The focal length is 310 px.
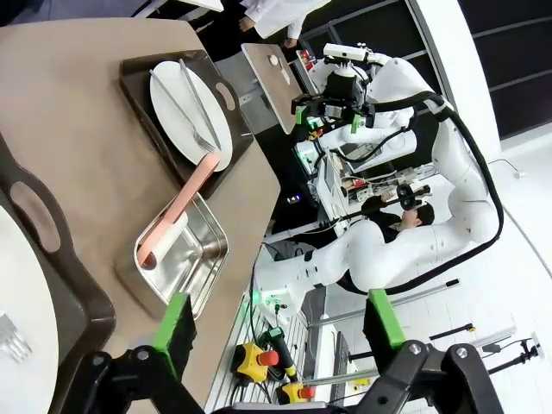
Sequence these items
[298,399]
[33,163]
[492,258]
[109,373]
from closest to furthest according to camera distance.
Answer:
[109,373] < [33,163] < [298,399] < [492,258]

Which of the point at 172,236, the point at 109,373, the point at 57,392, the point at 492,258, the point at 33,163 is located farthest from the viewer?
the point at 492,258

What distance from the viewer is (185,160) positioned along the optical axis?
0.557 meters

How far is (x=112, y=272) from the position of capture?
344 millimetres

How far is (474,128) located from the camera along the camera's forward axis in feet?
12.338

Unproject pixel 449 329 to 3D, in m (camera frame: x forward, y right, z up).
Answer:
(2.431, 1.610, -1.077)

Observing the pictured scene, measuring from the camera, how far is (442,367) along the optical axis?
9.0 centimetres

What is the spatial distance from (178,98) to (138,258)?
369 mm

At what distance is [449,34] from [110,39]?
4.312 m

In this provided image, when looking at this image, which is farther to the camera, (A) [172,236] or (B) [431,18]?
(B) [431,18]

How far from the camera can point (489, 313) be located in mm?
2301

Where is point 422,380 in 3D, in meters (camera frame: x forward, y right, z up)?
(0.090, 0.051, -0.059)

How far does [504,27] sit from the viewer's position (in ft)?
9.552

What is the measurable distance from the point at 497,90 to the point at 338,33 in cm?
243.4

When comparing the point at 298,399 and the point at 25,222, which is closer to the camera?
the point at 25,222

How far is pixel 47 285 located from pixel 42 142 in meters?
0.173

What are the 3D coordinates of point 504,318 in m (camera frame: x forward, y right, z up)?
(2.160, 2.060, -0.958)

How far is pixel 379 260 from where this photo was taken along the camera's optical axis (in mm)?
755

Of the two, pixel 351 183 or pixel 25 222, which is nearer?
pixel 25 222

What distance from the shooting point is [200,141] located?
0.611 m

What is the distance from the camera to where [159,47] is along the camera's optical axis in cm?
59.6

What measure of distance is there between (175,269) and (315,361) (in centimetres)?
81.4

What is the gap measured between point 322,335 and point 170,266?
893 mm
